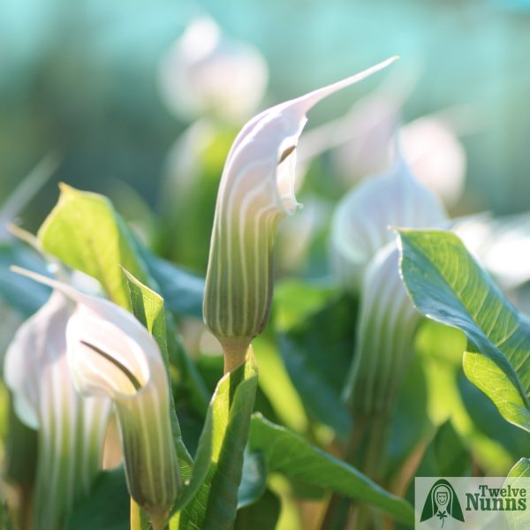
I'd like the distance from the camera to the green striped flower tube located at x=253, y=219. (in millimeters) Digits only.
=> 454
